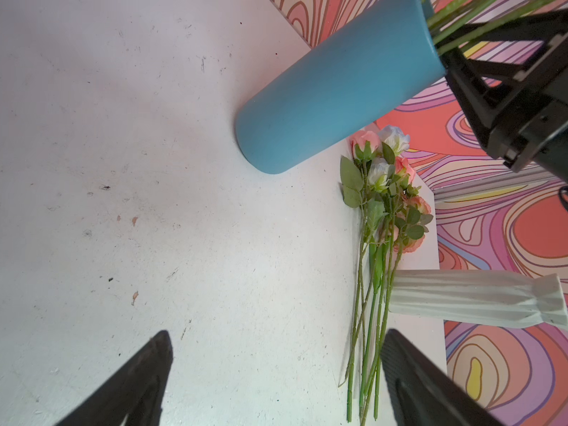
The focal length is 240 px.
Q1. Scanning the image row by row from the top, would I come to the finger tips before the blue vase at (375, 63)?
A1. no

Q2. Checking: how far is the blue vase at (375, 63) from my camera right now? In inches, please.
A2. 7.7 inches

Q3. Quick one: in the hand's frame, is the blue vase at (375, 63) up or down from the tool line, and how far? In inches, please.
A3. up 3.9 inches

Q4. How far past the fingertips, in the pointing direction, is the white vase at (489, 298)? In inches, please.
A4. 7.8 inches

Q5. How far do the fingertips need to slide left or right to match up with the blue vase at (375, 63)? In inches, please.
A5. right 3.2 inches

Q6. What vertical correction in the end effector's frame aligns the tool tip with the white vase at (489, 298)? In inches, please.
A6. down 7.2 inches

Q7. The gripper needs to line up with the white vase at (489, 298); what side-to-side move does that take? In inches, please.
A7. right 12.6 inches

